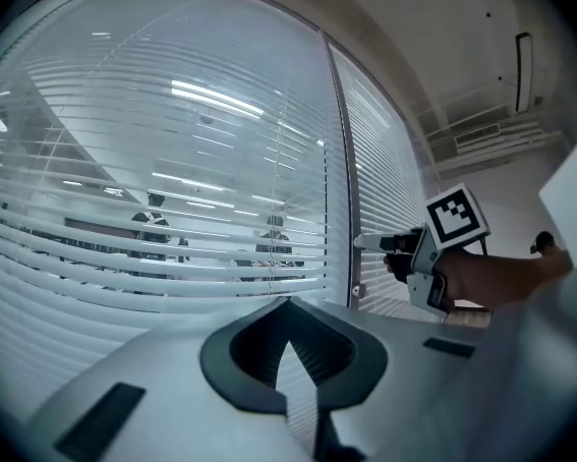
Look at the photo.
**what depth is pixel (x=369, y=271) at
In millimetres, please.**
336 millimetres

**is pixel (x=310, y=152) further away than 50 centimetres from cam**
no

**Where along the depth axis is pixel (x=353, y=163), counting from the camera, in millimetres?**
327 millimetres

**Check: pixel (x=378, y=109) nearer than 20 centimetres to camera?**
no

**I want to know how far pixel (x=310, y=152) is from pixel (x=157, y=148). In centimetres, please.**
25.4 centimetres

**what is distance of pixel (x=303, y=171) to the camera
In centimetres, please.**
26.4 centimetres

